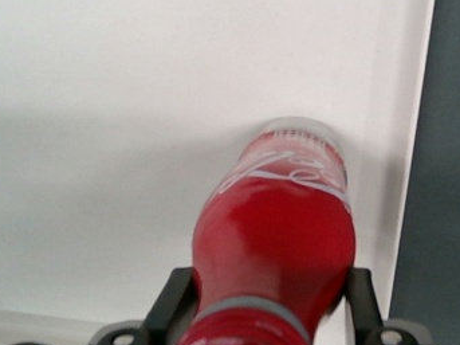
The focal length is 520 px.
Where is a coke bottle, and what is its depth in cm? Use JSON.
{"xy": [279, 244], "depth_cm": 13.6}
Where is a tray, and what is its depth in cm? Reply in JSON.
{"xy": [63, 51], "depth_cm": 27.2}
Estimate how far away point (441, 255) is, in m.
0.289
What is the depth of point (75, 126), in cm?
28.0
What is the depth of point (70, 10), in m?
0.268
